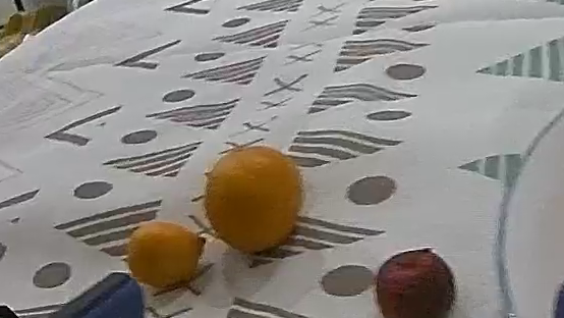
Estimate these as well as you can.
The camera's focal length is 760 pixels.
Is the 5.7 cm opening of the gripper wide enough for the small yellow fruit at pixel [163, 255]? Answer in JSON.
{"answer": true}
State which way the small yellow fruit at pixel [163, 255] must move sideways for it to be horizontally centred in the photo. Answer in JSON.
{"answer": "right"}
